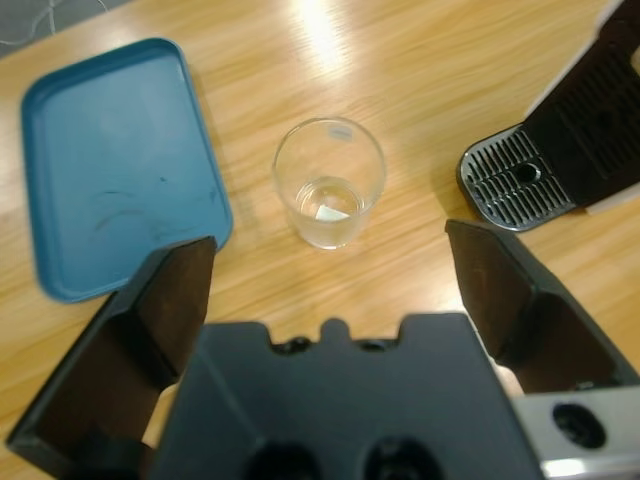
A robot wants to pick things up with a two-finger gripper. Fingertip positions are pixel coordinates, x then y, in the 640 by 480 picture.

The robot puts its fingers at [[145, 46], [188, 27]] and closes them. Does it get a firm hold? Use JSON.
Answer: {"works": false, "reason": "finger_hits_object"}

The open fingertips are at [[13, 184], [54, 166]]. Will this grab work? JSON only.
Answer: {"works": true}

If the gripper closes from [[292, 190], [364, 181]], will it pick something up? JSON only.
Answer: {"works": false, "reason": "too_narrow"}

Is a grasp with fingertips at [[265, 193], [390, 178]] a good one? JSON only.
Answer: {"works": true}

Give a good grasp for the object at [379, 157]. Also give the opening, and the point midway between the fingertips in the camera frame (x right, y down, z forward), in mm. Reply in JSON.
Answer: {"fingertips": [[265, 188], [391, 187]], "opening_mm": 90, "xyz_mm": [1, -51, 212]}

